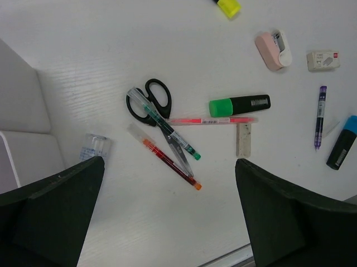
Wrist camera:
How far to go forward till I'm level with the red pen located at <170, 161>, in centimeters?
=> ~9.2cm
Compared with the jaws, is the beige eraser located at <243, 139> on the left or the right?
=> right
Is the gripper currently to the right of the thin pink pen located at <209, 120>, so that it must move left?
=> no
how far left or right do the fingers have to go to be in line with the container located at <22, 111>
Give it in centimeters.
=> left by 14.1cm
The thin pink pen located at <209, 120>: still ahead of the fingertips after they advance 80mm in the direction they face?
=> yes
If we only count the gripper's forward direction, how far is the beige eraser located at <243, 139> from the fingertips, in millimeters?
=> ~136mm
